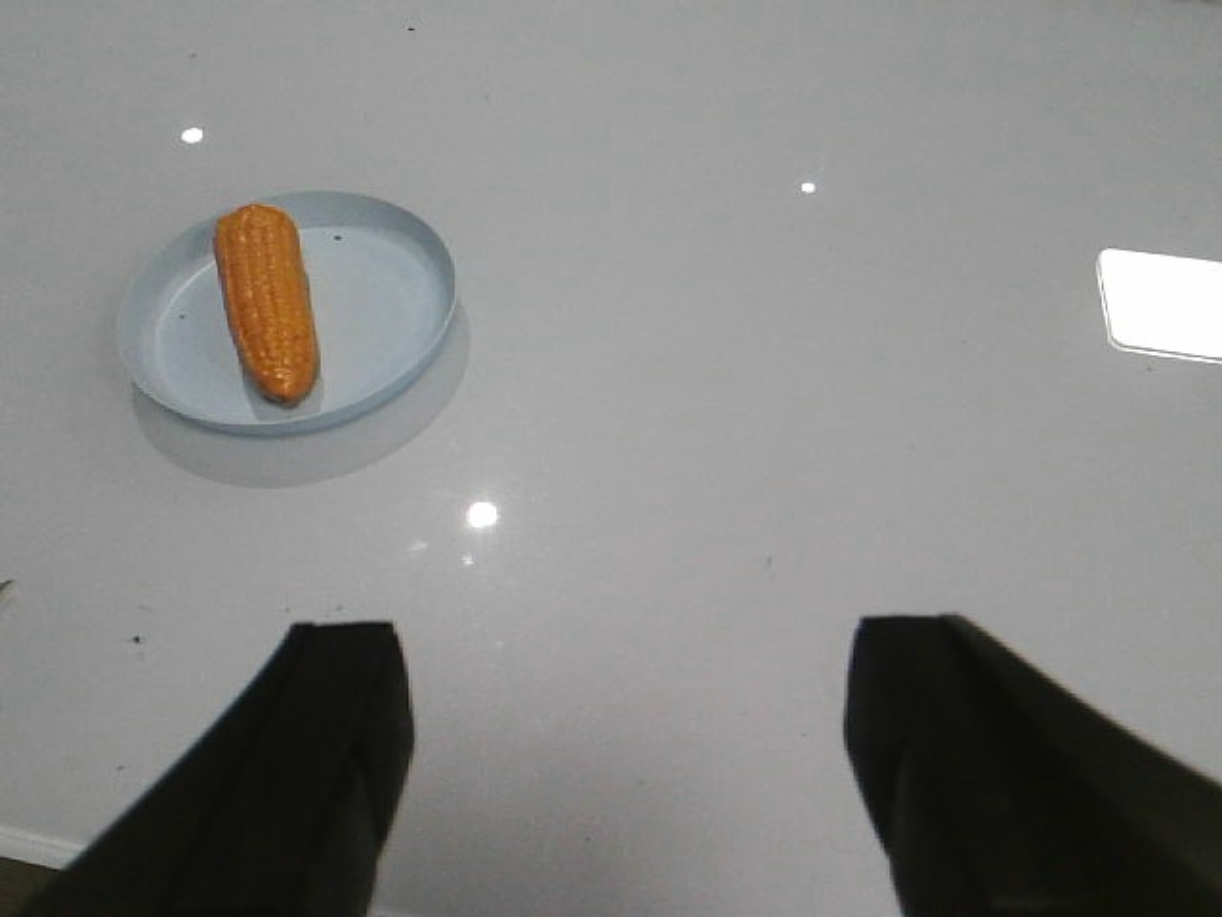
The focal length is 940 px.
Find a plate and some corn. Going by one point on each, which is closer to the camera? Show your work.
Plate: at (379, 268), depth ≈ 56.3 cm
Corn: at (264, 285), depth ≈ 49.7 cm
Depths: 49.7 < 56.3
Answer: corn
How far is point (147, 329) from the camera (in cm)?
52.9
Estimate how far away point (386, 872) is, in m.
0.361
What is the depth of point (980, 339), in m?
0.527
